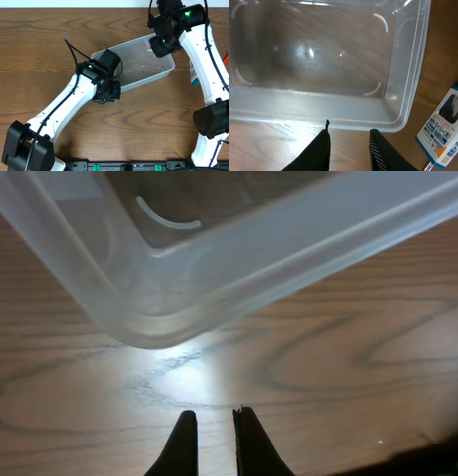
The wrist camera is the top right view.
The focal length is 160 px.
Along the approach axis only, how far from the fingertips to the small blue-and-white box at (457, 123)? 120 mm
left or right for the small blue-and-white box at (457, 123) Right
